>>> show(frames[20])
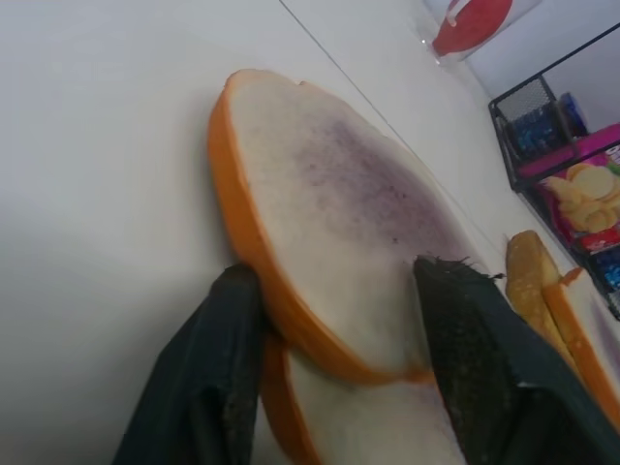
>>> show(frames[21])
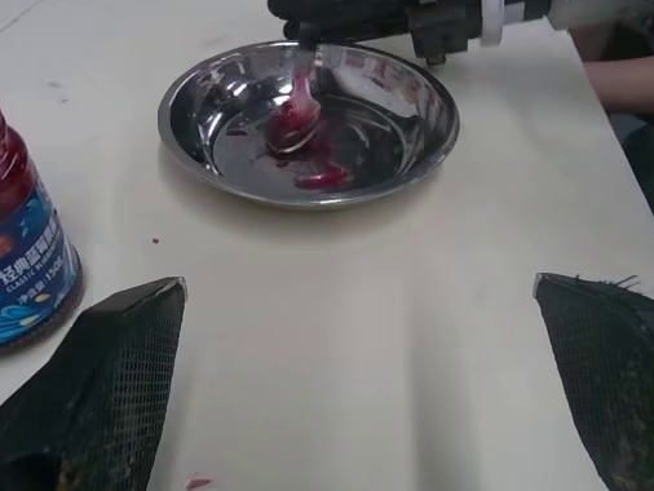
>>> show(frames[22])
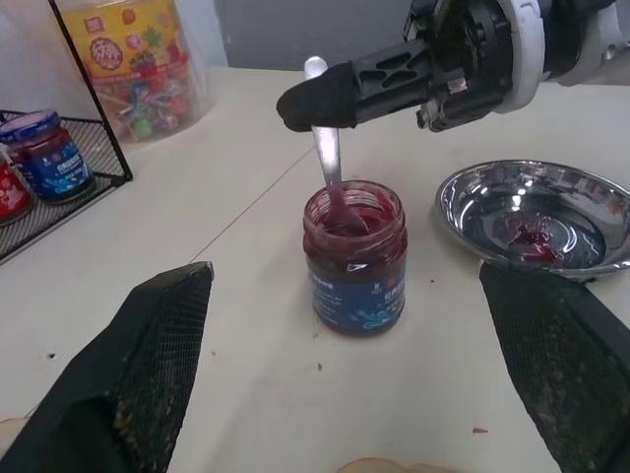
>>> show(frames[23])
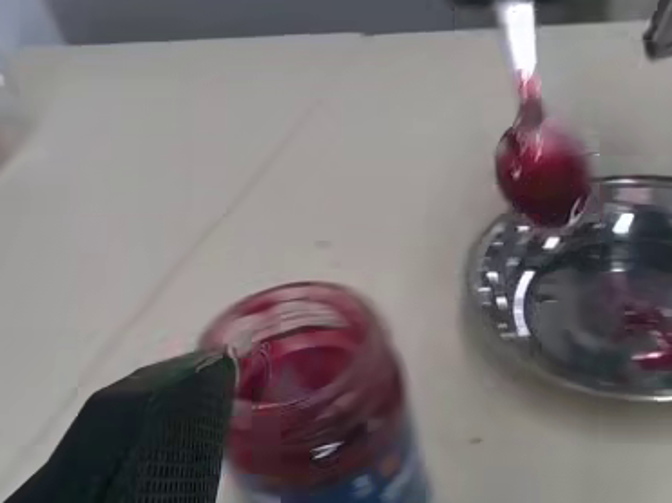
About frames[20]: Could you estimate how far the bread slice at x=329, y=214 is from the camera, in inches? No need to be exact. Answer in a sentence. As far as I can tell, the bread slice at x=329, y=214 is 4 in from the camera.
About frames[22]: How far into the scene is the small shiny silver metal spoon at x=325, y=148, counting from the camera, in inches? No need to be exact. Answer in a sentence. The distance between the lens and the small shiny silver metal spoon at x=325, y=148 is 8 in.
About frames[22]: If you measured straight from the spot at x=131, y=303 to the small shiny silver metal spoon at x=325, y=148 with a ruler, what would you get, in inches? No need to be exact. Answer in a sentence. In the real scene, the spot at x=131, y=303 and the small shiny silver metal spoon at x=325, y=148 are separated by 6 in, point to point.
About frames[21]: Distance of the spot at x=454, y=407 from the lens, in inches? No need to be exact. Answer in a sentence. The spot at x=454, y=407 sits 6 in from the camera.
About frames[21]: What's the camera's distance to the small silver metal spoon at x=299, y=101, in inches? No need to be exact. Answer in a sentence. The small silver metal spoon at x=299, y=101 appears at a camera distance of 10 in.
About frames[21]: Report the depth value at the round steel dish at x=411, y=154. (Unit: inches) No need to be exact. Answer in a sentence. The round steel dish at x=411, y=154 has a depth from the camera of 9 in.
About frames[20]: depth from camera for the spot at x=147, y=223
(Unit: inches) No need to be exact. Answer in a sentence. The depth of the spot at x=147, y=223 is 3 in.
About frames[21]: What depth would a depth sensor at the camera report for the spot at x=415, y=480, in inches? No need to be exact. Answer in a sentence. The camera sees the spot at x=415, y=480 at a depth of 6 in.
